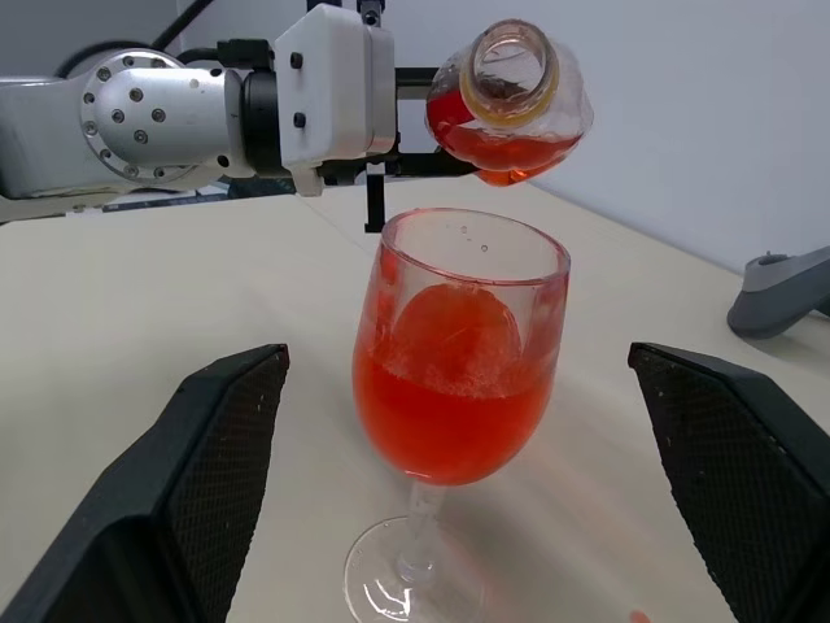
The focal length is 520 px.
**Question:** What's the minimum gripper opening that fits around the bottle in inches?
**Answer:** about 2.3 in

